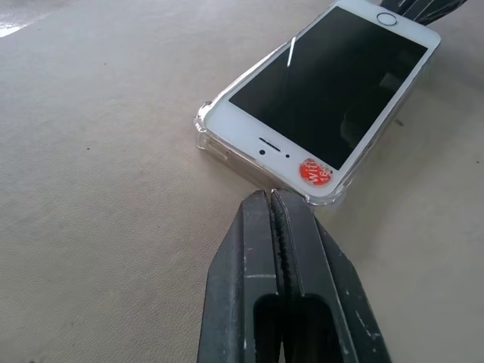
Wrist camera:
Does the small red round sticker at x=316, y=172 surpass 3 cm in width? Reply YES or NO.

NO

Depth to the small red round sticker at x=316, y=172, please. Measure in centimetres.

10.7 cm

